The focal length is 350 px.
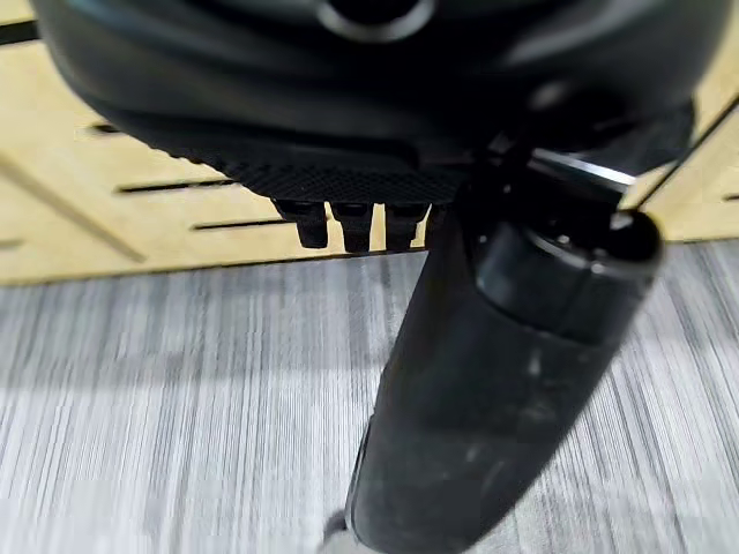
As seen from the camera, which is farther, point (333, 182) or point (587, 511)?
point (587, 511)

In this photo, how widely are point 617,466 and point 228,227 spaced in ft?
2.328

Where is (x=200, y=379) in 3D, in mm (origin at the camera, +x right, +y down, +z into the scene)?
(-334, 157, 632)

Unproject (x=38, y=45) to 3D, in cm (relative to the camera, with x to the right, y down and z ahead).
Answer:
(-25.0, -17.7, 24.5)

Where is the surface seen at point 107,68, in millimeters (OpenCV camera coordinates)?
(-37, -30, 46)

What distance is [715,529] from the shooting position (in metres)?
0.518

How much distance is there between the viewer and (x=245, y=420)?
1.985 ft

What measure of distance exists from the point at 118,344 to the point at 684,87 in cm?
82.5

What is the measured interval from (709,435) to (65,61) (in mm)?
810

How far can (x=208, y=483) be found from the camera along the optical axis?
569mm

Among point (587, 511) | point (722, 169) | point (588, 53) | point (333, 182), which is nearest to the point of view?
point (588, 53)

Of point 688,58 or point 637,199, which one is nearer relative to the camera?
point 688,58

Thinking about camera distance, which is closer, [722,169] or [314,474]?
[722,169]

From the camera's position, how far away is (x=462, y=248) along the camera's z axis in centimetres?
5.3

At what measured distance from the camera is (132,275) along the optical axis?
2.317 ft

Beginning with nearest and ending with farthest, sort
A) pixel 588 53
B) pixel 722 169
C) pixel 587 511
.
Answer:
pixel 588 53 → pixel 722 169 → pixel 587 511

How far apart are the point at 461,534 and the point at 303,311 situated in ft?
2.062

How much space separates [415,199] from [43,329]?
2.935 ft

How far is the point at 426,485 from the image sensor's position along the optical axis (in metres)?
0.071

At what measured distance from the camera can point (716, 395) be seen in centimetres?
58.6

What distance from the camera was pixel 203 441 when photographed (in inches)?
23.35

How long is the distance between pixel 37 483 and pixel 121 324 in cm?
28.1

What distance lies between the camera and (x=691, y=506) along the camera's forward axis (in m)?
0.530
